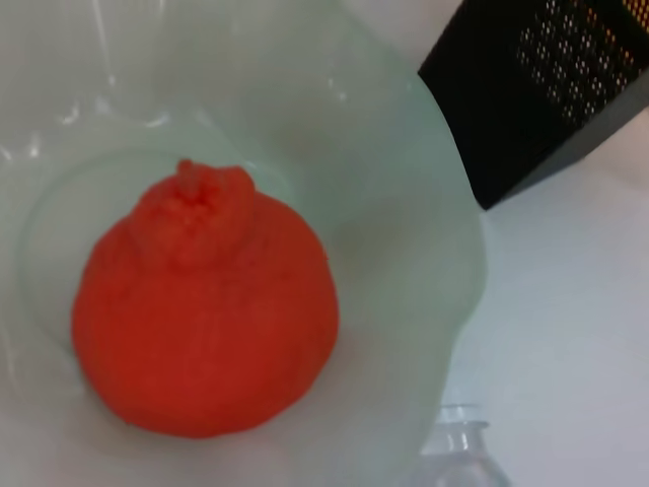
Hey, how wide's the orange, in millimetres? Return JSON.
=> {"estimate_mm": 81}
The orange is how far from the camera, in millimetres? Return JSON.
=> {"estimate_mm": 167}
